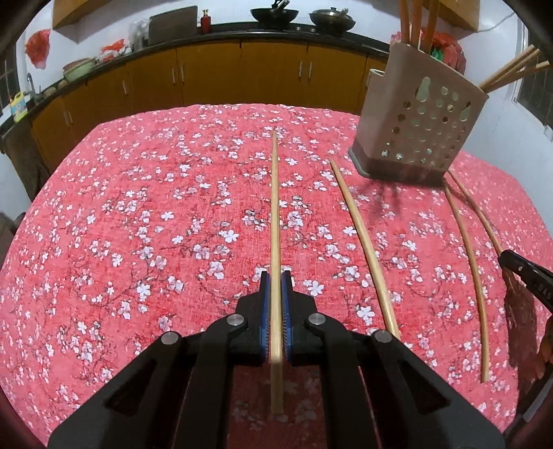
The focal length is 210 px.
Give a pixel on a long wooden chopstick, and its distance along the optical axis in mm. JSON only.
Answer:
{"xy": [275, 207], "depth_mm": 161}

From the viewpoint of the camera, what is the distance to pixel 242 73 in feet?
3.296

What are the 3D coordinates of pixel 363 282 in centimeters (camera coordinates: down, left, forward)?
(4.0, -6.0, 13.3)

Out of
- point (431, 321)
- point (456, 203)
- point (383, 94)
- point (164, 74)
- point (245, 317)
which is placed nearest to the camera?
point (245, 317)

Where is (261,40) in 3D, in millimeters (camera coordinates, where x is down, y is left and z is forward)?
(-1016, 78, 853)

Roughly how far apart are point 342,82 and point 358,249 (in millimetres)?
1334

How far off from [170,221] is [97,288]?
3.21 inches

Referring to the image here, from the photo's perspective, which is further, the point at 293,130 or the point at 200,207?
the point at 293,130

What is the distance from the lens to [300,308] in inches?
3.23

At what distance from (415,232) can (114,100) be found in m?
1.699

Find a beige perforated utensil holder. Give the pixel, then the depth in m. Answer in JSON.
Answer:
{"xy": [425, 128], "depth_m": 0.155}

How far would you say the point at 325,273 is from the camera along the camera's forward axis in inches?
5.36

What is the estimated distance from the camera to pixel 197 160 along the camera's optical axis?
0.205 metres

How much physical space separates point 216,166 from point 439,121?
230mm

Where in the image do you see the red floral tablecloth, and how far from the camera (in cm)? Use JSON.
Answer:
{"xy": [138, 225], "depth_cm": 15.0}

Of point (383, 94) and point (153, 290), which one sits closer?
point (153, 290)

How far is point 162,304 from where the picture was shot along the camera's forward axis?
113mm

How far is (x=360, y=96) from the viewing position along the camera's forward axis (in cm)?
113.5

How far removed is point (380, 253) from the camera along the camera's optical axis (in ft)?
0.485

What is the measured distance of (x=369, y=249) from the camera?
0.146 metres
